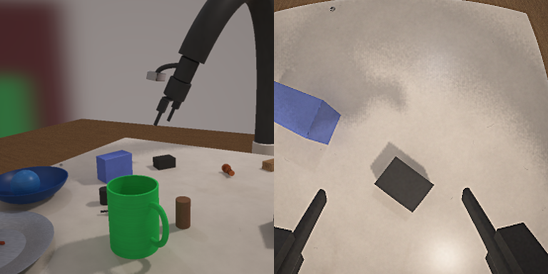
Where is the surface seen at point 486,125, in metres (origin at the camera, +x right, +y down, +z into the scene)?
(0.110, -0.016, 0.269)

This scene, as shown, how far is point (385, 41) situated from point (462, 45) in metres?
0.127

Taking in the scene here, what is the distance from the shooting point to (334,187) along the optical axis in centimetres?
24.8

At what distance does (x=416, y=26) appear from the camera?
0.948 ft

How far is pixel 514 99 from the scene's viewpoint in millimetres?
277

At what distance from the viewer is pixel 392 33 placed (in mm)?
285

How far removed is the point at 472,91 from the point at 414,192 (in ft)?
0.548

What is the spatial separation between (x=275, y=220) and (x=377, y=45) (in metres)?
0.327

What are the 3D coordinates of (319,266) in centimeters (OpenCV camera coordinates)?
(-13.3, 20.3, 22.8)

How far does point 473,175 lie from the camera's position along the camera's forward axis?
258 mm

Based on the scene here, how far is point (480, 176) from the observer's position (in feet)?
0.848

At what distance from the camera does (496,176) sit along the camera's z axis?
0.259m

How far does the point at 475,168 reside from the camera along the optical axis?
0.260m

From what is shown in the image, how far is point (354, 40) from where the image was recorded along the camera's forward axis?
28.1 cm

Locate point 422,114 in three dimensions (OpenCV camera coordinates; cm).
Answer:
(1.5, -3.1, 26.7)
